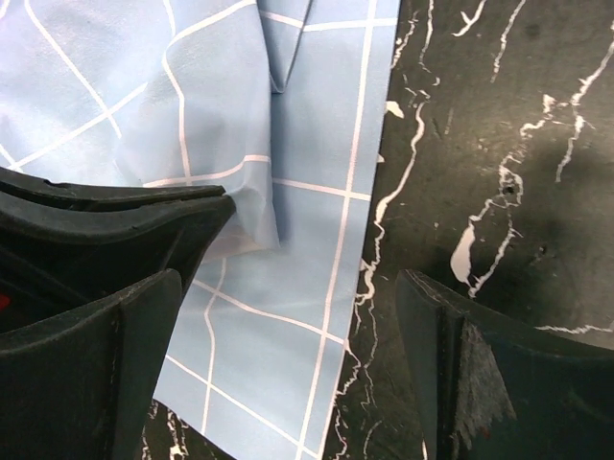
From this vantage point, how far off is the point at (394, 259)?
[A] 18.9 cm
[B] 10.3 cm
A
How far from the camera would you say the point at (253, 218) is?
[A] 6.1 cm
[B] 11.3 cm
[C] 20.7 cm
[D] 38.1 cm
C
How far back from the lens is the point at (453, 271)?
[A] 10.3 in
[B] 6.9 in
B
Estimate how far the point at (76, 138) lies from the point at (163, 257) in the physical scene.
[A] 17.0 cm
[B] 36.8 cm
A
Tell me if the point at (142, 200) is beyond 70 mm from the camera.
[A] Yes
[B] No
A
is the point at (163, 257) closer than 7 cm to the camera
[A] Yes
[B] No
B
